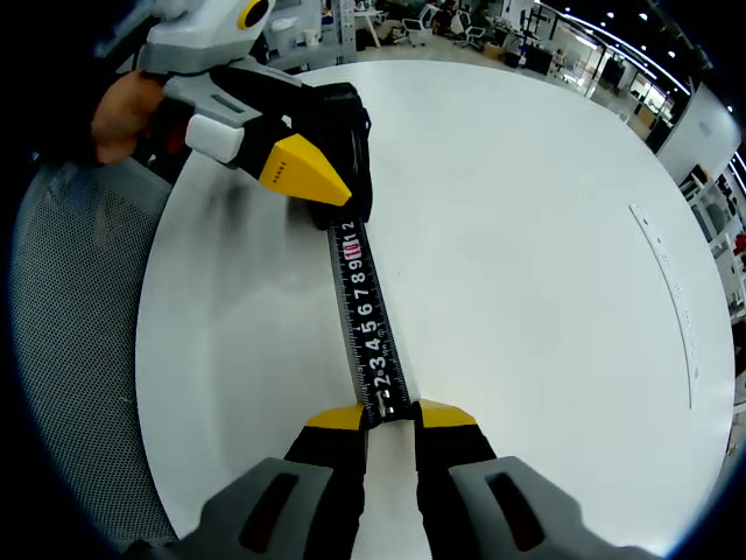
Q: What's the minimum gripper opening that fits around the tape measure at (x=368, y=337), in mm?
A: 24 mm
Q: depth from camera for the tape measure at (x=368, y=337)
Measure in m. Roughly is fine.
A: 0.13 m
